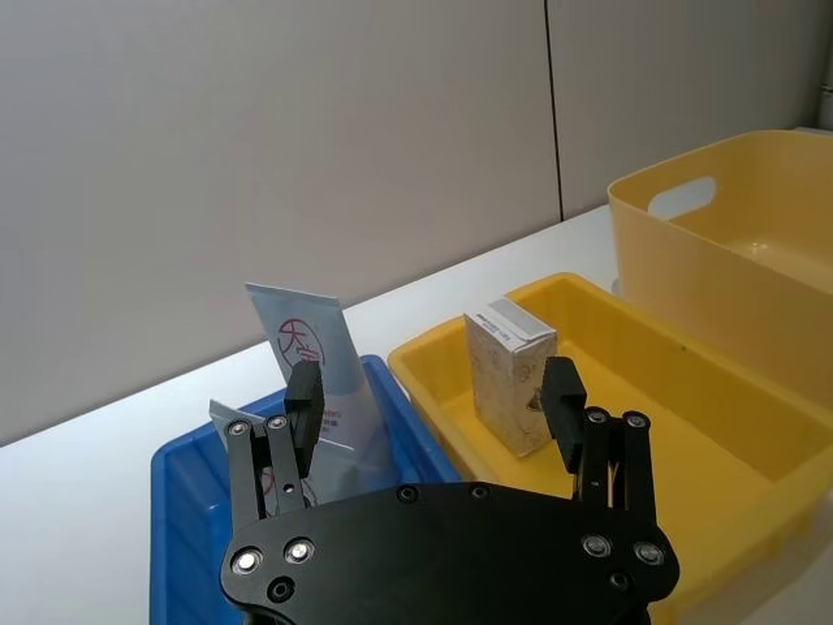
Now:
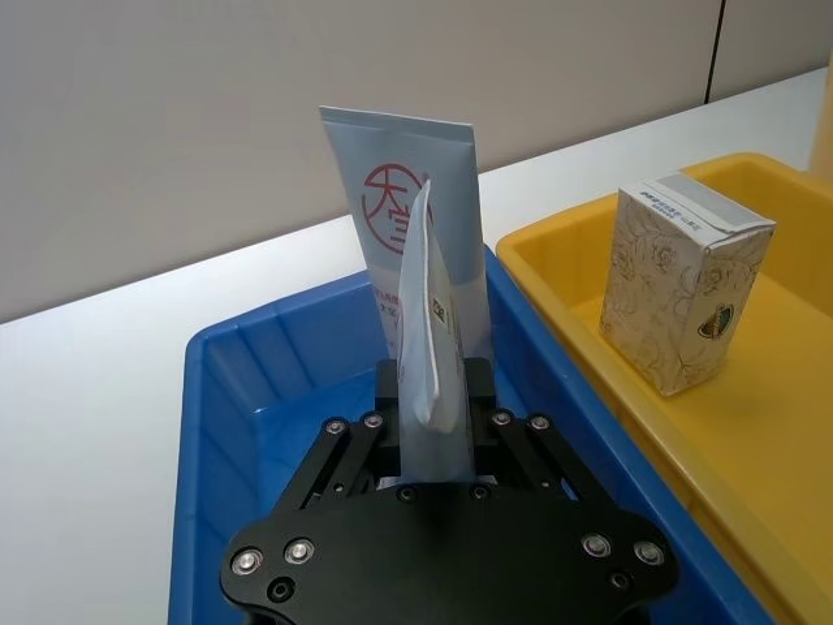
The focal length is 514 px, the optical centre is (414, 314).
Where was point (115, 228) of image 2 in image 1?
[80, 365]
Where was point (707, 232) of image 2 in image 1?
[513, 341]
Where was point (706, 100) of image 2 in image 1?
[561, 218]
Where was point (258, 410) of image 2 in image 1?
[211, 507]
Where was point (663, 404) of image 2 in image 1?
[517, 464]
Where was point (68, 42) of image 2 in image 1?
[49, 227]
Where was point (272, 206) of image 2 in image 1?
[216, 334]
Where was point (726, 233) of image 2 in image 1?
[525, 341]
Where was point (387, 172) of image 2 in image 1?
[292, 324]
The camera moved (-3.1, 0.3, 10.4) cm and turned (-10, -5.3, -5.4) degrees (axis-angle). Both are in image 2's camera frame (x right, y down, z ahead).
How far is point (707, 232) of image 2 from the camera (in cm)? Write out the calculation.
Same point in image 1: (513, 341)
Lens distortion: small
Without the rotation = (513, 341) rotated by (10, 5.3, 5.4) degrees = (565, 262)
Disparity in x = 565 - 707 = -142 px
Pixels from centre = 565 - 414 = 151 px
Depth = (focal length * move right - pixels from centre * move ahead) / disparity = (514 * (-3.1) - 151 * 10.4) / (-142) = (-1593.4 - 1570.4) / (-142) = -3163.8 / (-142) = 22.3 cm
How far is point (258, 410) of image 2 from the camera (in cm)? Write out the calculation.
Same point in image 1: (211, 507)
Lens distortion: small
Without the rotation = (211, 507) rotated by (10, 5.3, 5.4) degrees = (260, 390)
Disparity in y = 390 - 410 = -20 px
Pixels from centre = 390 - 314 = 76 px
Depth = (focal length * move down - pixels from centre * move ahead) / disparity = (514 * 0.3 - 76 * 10.4) / (-20) = (154.2 - 790.4) / (-20) = -636.2 / (-20) = 31.8 cm
